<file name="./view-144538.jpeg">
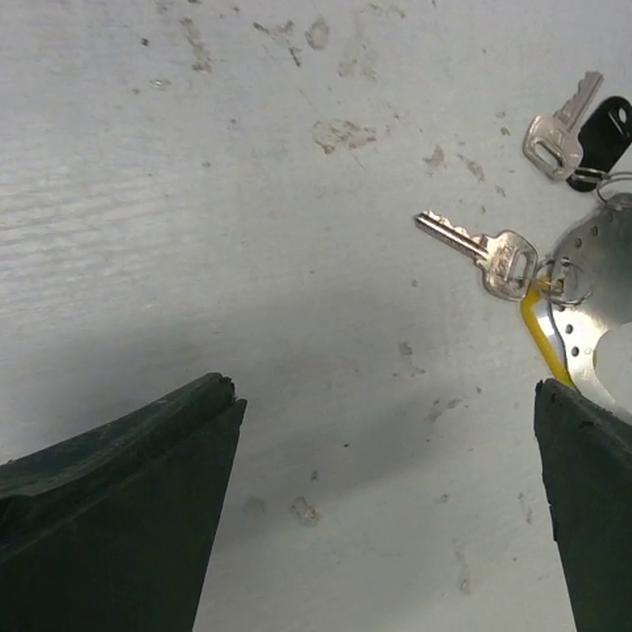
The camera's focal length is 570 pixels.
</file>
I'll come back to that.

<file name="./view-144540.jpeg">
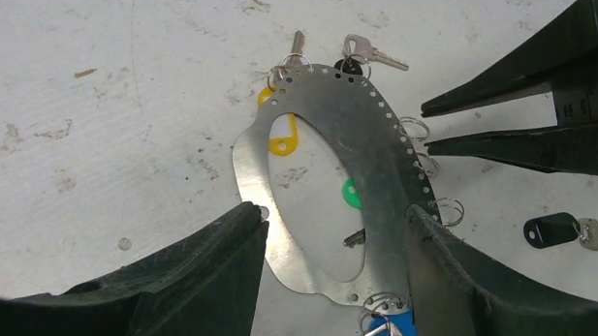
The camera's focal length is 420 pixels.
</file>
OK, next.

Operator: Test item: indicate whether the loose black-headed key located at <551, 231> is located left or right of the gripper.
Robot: Horizontally, the loose black-headed key located at <551, 231> is offset from the gripper to the right.
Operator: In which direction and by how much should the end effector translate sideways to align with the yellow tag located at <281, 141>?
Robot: Relative to the jaws, the side-to-side position of the yellow tag located at <281, 141> is 0.038 m left.
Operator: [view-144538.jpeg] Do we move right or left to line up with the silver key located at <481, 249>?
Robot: Relative to the gripper, the silver key located at <481, 249> is on the right.
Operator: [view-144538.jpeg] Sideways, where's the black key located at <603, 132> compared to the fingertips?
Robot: The arm's lateral step to align the jaws with the black key located at <603, 132> is 0.087 m right.
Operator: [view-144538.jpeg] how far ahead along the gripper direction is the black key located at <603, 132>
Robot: The forward offset of the black key located at <603, 132> from the gripper's fingertips along the gripper's axis is 0.129 m.
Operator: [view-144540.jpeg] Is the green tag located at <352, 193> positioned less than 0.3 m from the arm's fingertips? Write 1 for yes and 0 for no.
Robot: 1
